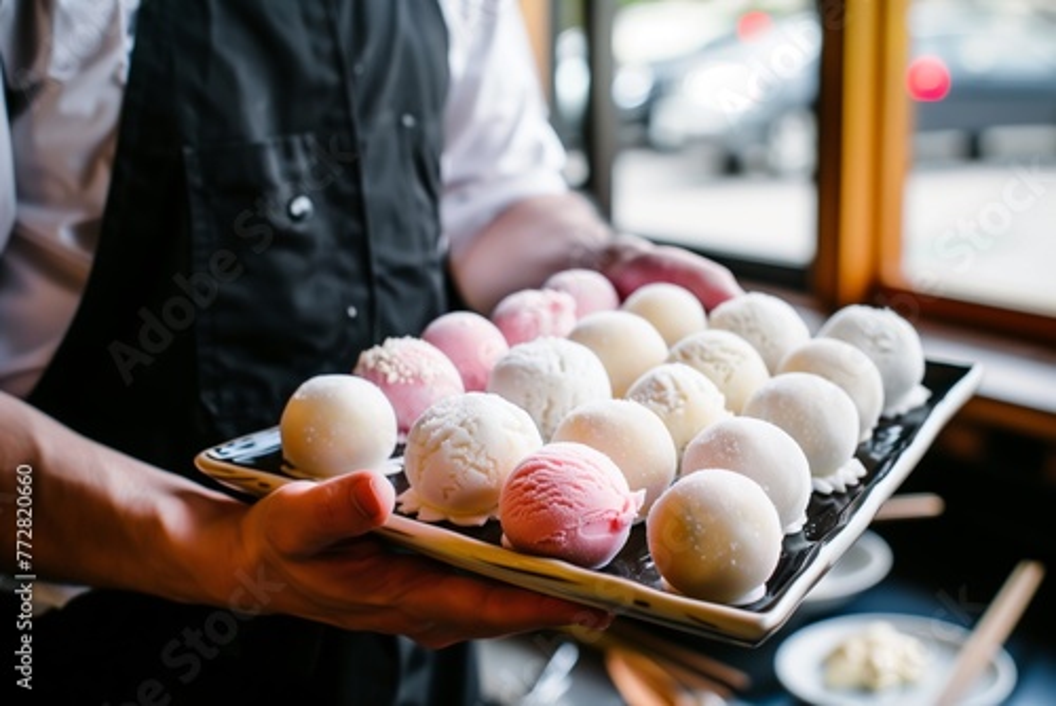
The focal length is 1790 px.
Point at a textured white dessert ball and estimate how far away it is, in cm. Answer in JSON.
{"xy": [714, 537], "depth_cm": 70.7}
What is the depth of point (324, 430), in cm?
82.9
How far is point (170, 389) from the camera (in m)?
0.946
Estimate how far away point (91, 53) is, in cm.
90.2
